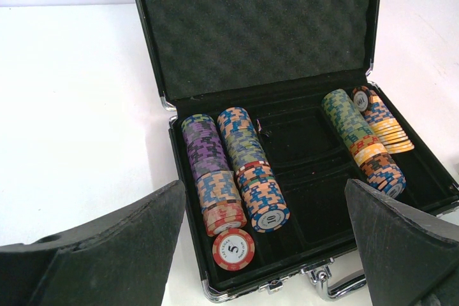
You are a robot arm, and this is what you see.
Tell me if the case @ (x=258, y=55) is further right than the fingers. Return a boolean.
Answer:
false
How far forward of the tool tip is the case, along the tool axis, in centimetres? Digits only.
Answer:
23.6
